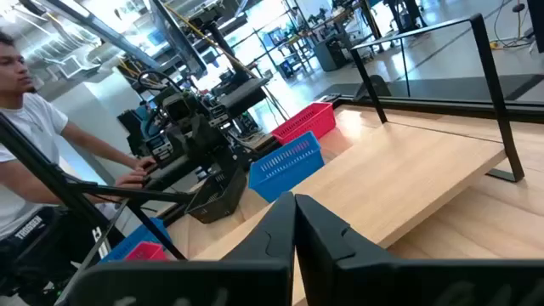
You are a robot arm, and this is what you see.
versus the blue basket at 282,169, the red basket at 314,119 in camera depth: farther
From the camera's view, relative to the black basket at 214,204, the red basket at 314,119 is on the right.
In image terms, the vertical direction the red basket at 314,119 must move to reach the blue basket at 282,169 is down.
The vertical direction in the picture that takes the black basket at 214,204 to the red basket at 314,119 is up.
